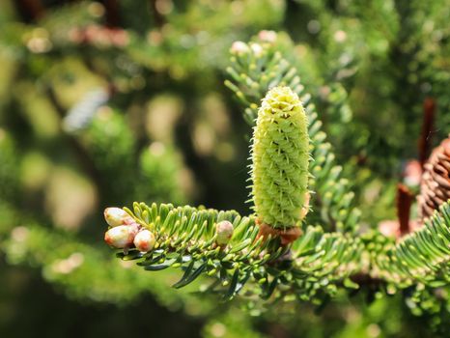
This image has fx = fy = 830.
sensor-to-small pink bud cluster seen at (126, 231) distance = 0.283m.
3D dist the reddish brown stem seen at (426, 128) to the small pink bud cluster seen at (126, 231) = 0.154m.
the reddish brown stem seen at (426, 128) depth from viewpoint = 0.375m.
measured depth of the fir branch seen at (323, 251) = 0.336m.
